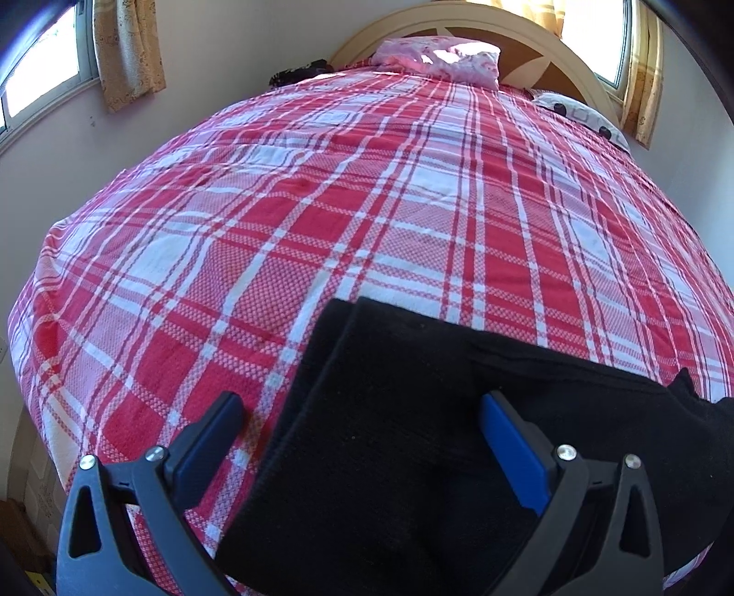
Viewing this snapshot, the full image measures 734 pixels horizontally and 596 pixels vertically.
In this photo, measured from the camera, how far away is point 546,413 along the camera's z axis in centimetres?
9.4

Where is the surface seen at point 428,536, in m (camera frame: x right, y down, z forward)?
(0.024, 0.076, 0.071)

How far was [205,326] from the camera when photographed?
0.425 ft

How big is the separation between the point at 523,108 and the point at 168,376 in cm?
109.8

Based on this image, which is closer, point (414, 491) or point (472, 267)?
point (414, 491)

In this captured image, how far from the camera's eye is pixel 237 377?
0.116 metres

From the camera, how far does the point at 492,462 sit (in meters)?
0.086

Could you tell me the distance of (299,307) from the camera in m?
0.136

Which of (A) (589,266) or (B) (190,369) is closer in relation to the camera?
(B) (190,369)

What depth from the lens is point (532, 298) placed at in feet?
0.477

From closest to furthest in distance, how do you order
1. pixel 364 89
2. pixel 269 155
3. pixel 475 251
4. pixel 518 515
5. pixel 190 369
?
pixel 518 515, pixel 190 369, pixel 475 251, pixel 269 155, pixel 364 89

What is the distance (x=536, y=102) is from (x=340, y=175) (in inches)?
52.88

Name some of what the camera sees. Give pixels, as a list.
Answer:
- white spotted pillow (578, 114)
- pink pillow (440, 60)
- wooden headboard (458, 23)

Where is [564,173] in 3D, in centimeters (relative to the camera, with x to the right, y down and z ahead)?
(28.8, -19.7, 27.8)

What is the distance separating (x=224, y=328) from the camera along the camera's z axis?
0.129m

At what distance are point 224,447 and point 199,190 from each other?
0.220m

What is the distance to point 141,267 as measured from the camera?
15.3cm
